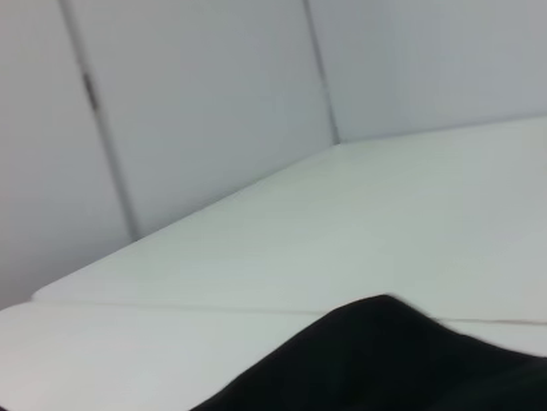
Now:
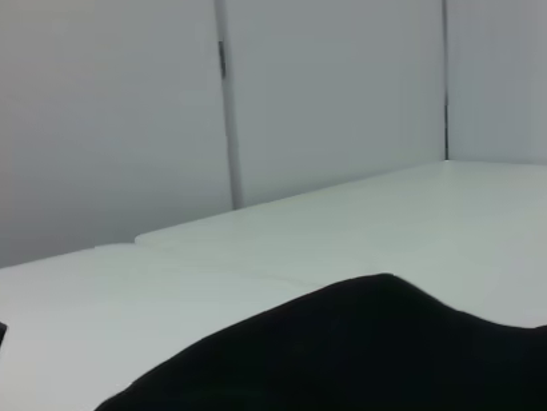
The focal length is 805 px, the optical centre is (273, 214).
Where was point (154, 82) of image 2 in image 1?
[20, 129]
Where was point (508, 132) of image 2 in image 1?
[388, 107]
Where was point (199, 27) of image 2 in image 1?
[56, 65]
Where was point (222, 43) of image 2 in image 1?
[86, 76]
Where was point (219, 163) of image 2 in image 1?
[108, 197]
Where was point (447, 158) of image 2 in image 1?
[337, 141]
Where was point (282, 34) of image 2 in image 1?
[144, 54]
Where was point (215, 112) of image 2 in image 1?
[92, 147]
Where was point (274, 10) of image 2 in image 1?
[130, 32]
